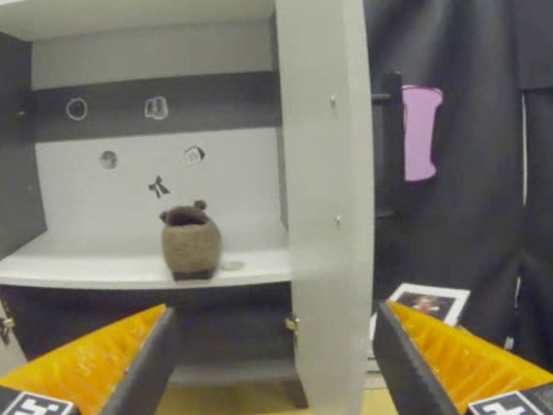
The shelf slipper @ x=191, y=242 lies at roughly 51.7 cm from the camera.
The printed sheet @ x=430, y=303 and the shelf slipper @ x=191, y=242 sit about 57.2 cm from each other.
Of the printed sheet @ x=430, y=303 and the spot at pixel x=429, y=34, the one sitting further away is the spot at pixel x=429, y=34.
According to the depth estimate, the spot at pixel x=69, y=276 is 54.2 cm from the camera.
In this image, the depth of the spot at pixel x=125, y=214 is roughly 79.6 cm.
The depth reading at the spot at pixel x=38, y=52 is 67.4 cm.
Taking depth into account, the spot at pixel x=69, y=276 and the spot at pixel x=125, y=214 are 27.5 cm apart.
